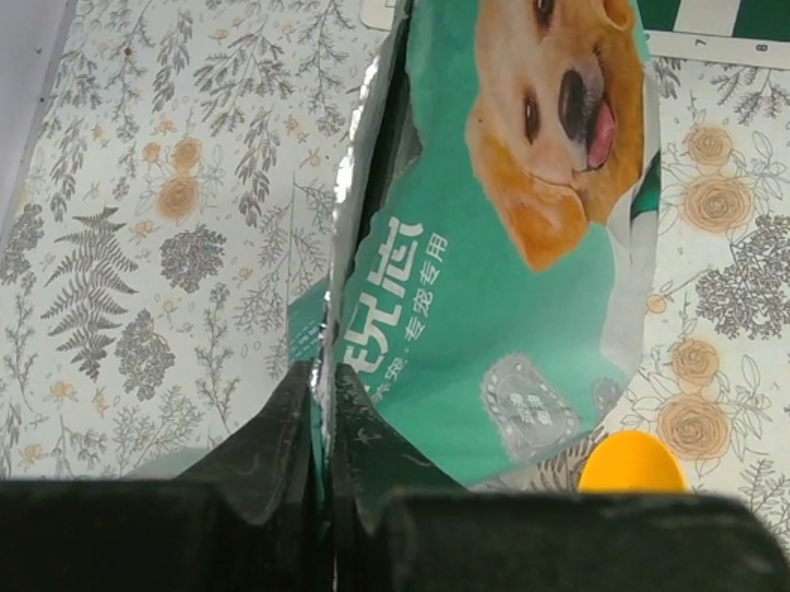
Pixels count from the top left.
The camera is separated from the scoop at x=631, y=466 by 36.0 centimeters.
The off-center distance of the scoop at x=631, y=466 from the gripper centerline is 17.0 centimeters right.
